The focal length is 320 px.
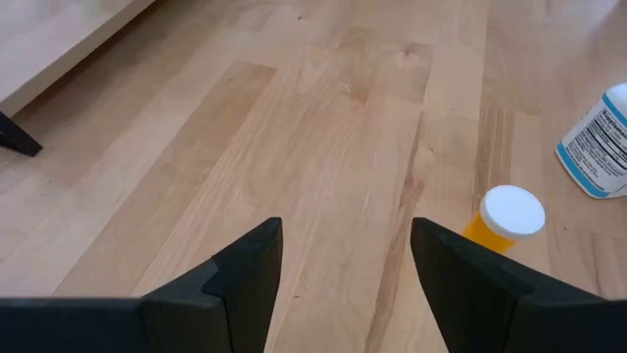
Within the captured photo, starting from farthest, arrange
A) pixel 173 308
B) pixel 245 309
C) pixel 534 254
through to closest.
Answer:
pixel 534 254, pixel 245 309, pixel 173 308

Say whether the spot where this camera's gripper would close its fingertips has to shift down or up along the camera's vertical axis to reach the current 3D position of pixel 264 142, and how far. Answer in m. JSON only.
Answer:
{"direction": "up", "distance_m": 0.049}

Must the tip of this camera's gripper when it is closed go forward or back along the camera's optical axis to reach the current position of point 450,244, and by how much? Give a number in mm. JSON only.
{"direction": "back", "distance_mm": 28}

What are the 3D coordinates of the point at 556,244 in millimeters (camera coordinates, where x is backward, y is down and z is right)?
(-197, 40, 151)

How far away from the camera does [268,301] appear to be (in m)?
0.090

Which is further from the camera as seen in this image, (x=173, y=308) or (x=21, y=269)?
(x=21, y=269)

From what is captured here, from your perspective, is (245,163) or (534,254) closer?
(534,254)

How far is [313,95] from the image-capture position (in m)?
0.284

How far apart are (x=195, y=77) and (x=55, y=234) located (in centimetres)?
17.4

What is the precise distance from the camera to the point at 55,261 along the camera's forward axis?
0.665 ft

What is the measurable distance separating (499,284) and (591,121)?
8.17 inches

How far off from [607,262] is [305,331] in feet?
0.611

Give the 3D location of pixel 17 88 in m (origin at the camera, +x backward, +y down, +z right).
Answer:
(-0.233, -0.068, -0.221)

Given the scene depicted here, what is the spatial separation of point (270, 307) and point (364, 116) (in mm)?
204

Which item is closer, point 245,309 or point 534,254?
point 245,309

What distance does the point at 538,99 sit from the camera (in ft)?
0.888

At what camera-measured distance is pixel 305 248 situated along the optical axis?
0.664 feet

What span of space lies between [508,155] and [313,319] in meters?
0.186

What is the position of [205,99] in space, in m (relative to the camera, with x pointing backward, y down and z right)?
(-0.286, -0.073, -0.100)

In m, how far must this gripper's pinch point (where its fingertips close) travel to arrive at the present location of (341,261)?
0.093

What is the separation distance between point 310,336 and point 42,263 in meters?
0.178

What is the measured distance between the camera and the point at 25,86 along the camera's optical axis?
0.237 metres

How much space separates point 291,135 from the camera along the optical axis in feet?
0.845

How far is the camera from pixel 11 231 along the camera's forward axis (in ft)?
0.709

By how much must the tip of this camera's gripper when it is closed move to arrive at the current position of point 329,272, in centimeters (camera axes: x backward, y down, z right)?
(-8.4, 3.7, -0.2)

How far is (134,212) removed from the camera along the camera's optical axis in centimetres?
22.1

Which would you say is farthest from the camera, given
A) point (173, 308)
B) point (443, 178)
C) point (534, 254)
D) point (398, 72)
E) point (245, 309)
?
point (398, 72)
